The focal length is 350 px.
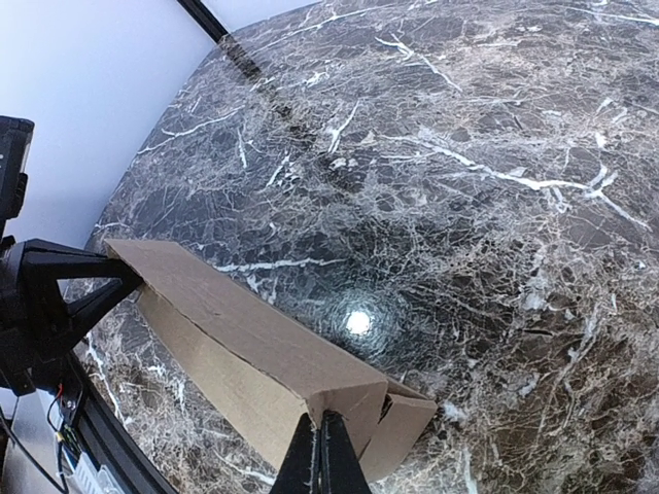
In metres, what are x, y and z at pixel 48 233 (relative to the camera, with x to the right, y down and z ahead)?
(-0.501, -0.028, 0.520)

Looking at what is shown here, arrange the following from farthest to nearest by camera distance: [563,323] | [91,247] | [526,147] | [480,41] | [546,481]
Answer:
[91,247] → [480,41] → [526,147] → [563,323] → [546,481]

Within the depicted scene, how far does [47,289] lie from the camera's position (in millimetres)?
160

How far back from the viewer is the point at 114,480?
27.5 cm

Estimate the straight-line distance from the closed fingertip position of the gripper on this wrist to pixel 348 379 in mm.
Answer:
22

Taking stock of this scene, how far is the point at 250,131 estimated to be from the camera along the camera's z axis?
1.363 ft

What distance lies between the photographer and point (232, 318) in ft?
0.492

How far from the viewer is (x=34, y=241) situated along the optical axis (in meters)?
0.173

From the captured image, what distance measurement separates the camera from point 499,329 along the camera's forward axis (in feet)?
0.611

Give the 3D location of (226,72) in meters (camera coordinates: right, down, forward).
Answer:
(-0.168, -0.313, 0.563)

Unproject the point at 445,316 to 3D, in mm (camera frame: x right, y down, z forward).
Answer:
(78, 43, 207)

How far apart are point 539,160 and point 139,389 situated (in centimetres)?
41.8

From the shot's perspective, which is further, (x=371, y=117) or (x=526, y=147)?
(x=371, y=117)

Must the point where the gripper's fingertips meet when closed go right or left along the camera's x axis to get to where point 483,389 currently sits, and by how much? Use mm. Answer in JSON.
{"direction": "right", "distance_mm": 93}

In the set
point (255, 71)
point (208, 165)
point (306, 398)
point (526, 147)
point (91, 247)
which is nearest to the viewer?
point (306, 398)

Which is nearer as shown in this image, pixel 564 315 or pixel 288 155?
pixel 564 315

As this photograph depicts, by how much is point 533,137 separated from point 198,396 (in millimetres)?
345

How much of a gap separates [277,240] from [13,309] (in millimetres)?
216

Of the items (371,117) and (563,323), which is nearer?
(563,323)

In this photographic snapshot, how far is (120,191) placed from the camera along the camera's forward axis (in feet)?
1.852

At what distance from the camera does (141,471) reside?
0.871ft

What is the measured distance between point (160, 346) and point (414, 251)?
0.264 meters

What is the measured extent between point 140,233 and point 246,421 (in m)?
0.384

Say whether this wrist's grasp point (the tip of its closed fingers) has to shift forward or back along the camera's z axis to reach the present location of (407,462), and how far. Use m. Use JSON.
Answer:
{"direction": "forward", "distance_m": 0.083}

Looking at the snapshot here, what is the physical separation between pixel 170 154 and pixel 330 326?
0.416m

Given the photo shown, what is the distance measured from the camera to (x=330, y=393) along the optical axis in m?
0.098

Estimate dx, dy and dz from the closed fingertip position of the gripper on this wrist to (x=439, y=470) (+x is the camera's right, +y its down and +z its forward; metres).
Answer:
(0.068, 0.075, 0.072)
